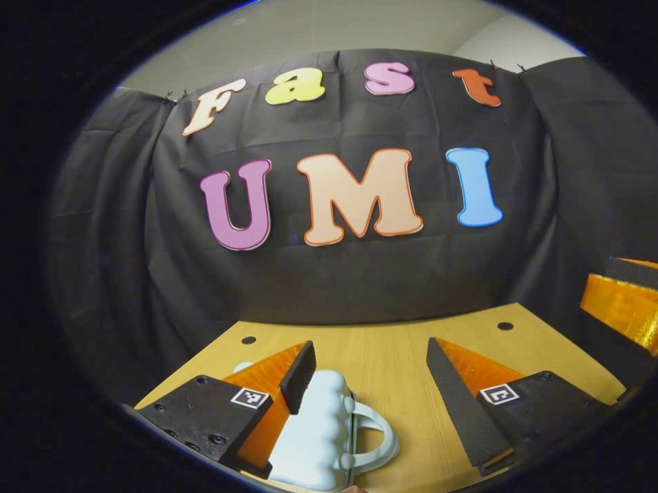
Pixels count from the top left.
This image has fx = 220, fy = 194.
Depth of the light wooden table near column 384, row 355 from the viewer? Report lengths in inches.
18.9 in
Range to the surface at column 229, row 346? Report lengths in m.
0.595 m
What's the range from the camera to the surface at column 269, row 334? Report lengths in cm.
66.6 cm
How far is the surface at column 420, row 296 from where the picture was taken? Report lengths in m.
0.608 m
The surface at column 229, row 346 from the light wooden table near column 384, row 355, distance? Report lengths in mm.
482 mm
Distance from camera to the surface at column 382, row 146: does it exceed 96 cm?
nope
